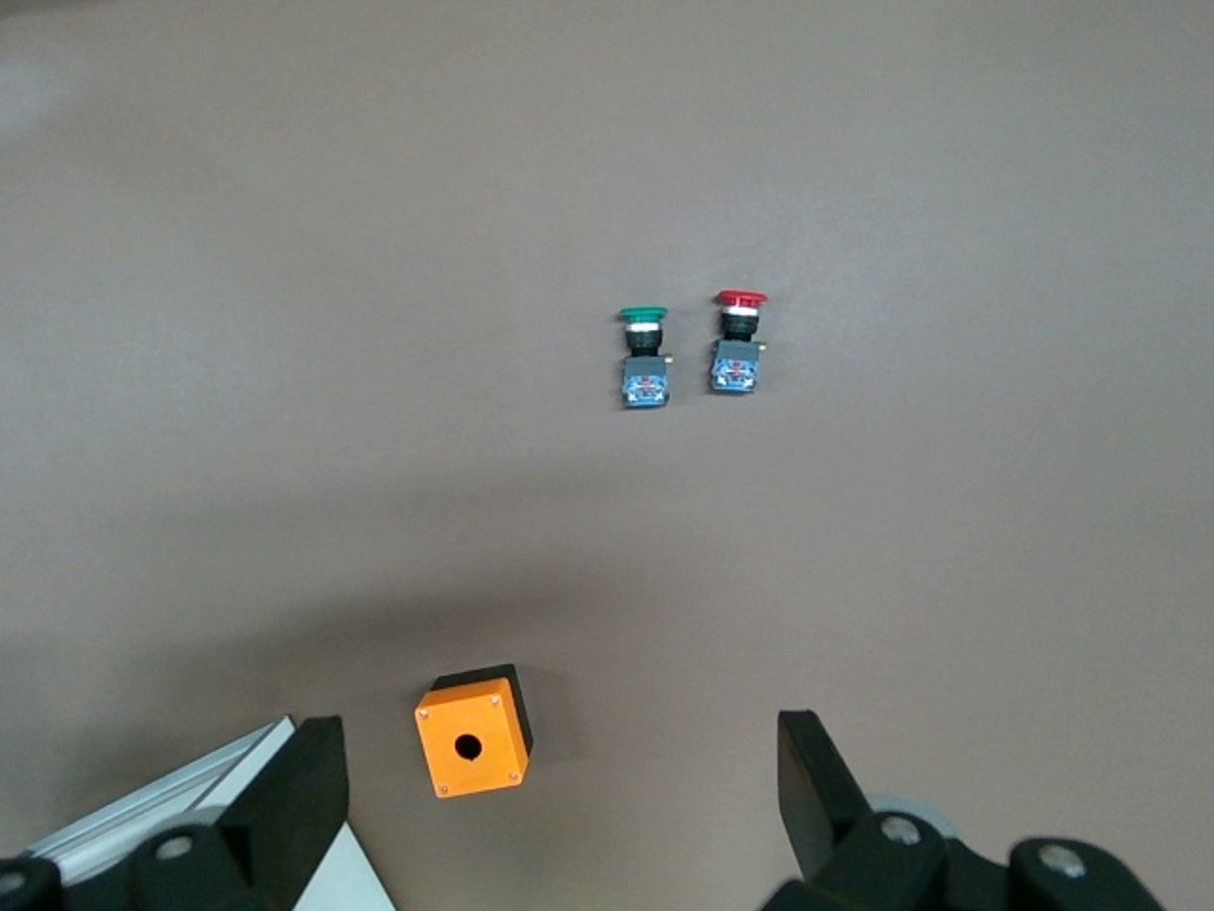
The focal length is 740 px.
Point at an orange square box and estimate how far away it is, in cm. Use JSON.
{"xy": [475, 731], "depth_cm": 58.2}
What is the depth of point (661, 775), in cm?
64.5
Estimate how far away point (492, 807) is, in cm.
65.8
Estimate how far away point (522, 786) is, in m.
0.654
